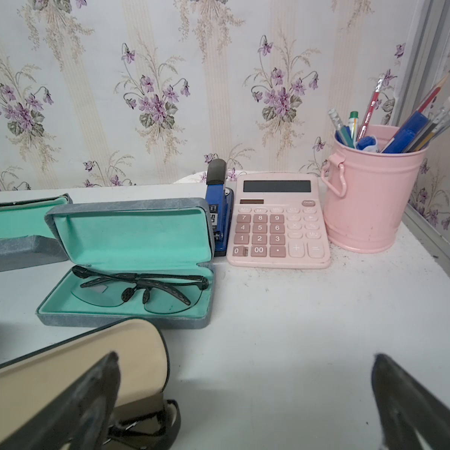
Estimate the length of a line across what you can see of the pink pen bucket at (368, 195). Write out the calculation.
Real size ≈ 11.8 cm
Edges: (343, 248), (377, 153)
Apparent size = √((377 − 343)² + (248 − 153)²) = 101 px
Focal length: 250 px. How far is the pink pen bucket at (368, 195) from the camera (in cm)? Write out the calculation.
Depth = focal length × real size ÷ apparent size = 250 × 11.8 ÷ 101 = 29.2 cm
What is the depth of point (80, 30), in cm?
39.5
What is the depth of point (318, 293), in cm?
27.2
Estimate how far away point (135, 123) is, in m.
0.466
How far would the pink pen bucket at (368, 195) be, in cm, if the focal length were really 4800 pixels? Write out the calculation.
Depth = focal length × real size ÷ apparent size = 4800 × 11.8 ÷ 101 = 560.8 cm
